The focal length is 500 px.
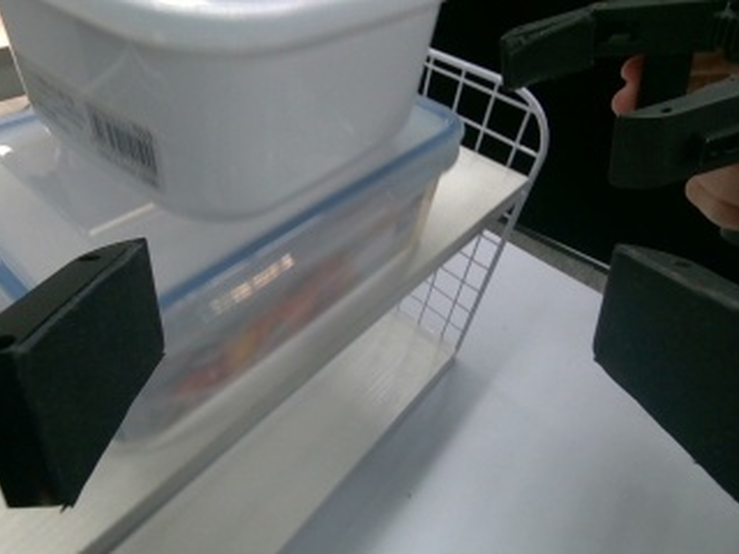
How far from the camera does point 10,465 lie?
62 millimetres

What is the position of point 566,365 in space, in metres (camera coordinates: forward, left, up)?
(0.493, -0.190, -0.086)

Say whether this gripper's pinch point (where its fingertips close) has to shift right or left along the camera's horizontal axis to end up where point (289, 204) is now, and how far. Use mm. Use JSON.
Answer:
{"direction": "left", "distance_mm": 31}

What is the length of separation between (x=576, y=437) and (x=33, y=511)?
0.408 m

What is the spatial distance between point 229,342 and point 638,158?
0.454 feet

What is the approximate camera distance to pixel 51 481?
0.211 ft

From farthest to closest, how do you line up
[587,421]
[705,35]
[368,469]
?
1. [587,421]
2. [368,469]
3. [705,35]

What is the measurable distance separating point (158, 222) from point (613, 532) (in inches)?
15.68

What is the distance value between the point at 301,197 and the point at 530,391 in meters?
0.364

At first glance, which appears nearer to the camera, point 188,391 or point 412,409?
point 188,391

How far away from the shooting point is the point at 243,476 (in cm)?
35.1

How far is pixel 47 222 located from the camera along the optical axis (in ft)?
0.476

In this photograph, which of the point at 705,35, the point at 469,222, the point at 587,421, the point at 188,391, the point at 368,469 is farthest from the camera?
the point at 587,421

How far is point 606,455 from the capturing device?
0.429 metres

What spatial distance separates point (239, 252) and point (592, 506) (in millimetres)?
375

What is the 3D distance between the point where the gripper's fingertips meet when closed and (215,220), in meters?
0.067

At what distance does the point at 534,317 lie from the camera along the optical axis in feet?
1.753

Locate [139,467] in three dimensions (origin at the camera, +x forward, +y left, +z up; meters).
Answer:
(0.163, 0.077, -0.064)

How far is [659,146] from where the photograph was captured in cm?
14.3

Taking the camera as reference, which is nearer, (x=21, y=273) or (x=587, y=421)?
(x=21, y=273)

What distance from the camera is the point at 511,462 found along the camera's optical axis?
0.410 meters

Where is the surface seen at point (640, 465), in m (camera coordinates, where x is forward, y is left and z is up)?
(0.429, -0.226, -0.158)

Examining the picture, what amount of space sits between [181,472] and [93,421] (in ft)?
0.349

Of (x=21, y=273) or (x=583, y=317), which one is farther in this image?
(x=583, y=317)

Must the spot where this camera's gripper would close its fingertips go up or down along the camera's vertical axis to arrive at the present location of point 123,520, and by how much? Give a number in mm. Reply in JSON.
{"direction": "down", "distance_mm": 75}

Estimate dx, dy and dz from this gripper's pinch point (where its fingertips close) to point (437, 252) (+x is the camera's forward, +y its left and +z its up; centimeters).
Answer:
(15.5, -3.1, 1.5)

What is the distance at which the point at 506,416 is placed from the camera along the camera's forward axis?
44.1 centimetres
